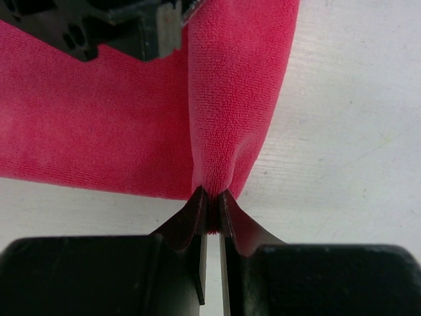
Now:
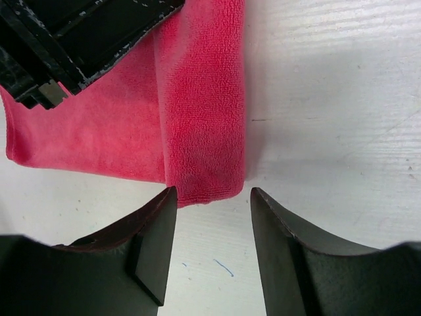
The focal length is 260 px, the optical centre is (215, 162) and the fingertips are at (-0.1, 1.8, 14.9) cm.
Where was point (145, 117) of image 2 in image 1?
[123, 106]
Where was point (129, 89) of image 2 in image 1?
[105, 65]
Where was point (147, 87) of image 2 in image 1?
[137, 68]
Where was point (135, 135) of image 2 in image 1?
[99, 128]
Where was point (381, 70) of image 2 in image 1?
[365, 109]
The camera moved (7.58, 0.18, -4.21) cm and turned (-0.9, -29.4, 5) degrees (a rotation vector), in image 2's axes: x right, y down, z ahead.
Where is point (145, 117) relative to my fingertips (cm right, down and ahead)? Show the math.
Same point in image 1: (123, 106)
Lens distortion: small
Without the rotation = (123, 106) rotated by (0.9, 29.4, -5) degrees = (256, 107)
Parallax in x = 256 - 145 = 111 px
Pixels from centre = 256 - 215 = 41 px
Depth = (focal length * move right - pixels from centre * move ahead) / parallax = (260 * 7.58 - 41 * (-4.21)) / 111 = (1970.8 - (-172.61)) / 111 = 2143.41 / 111 = 19.3 cm
Right of the camera = (x - centre x) * depth / focal length = (145 - 215) * 19.3 / 260 = -5.2 cm
Down from the camera = (y - centre y) * depth / focal length = (117 - 162) * 19.3 / 260 = -3.3 cm
Offset = (right, down, depth) - fingertips = (-5.2, -3.3, 19.3) - (-0.1, 1.8, 14.9) = (-5.1, -5.1, 4.4) cm
Would closing now pinch that exact spot? no
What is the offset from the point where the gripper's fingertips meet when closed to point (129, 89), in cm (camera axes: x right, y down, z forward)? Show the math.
Same point in image 1: (105, 65)
Lens distortion: small
Without the rotation = (105, 65) rotated by (0.9, 29.4, -5) degrees = (237, 72)
Parallax in x = 237 - 129 = 108 px
Pixels from centre = 237 - 215 = 22 px
Depth = (focal length * move right - pixels from centre * move ahead) / parallax = (260 * 7.58 - 22 * (-4.21)) / 108 = (1970.8 - (-92.62)) / 108 = 2063.42 / 108 = 19.1 cm
Right of the camera = (x - centre x) * depth / focal length = (129 - 215) * 19.1 / 260 = -6.3 cm
Down from the camera = (y - centre y) * depth / focal length = (89 - 162) * 19.1 / 260 = -5.4 cm
Offset = (right, down, depth) - fingertips = (-6.3, -5.4, 19.1) - (-0.1, 1.8, 14.9) = (-6.2, -7.2, 4.2) cm
Would closing now pinch that exact spot? no
